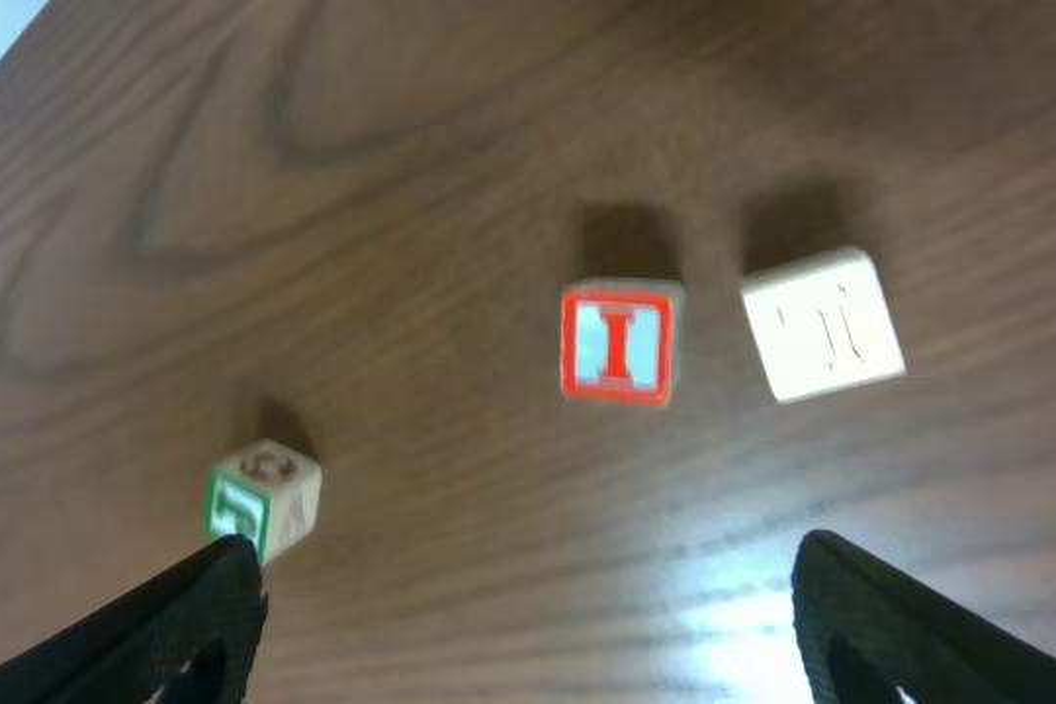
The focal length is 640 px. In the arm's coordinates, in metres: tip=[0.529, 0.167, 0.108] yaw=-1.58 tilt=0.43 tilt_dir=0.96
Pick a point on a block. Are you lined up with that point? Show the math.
Block: pixel (264, 480)
Spot straight below the gripper: (649, 395)
Gap right in the image ≈ -0.136 m
Gap up in the image ≈ -0.041 m
Image right, in the arm's axes = (cos(yaw), sin(yaw)) = (cos(-1.58), sin(-1.58)) = (-0.009, -1.000)
Image up, in the arm's axes = (-sin(yaw), cos(yaw)) = (1.000, -0.009)
Move = gap right × image right + gap up × image up = -0.136 × (-0.009, -1.000) + (-0.041) × (1.000, -0.009) = (-0.040, 0.136) m
Target = tip + move = (0.529, 0.167) + (-0.040, 0.136) = (0.489, 0.303) m
Length of the move = √((-0.040)² + 0.136²) = 0.142 m
Lined up (within 0.02 m)? 0.142 ≥ 0.02, so no
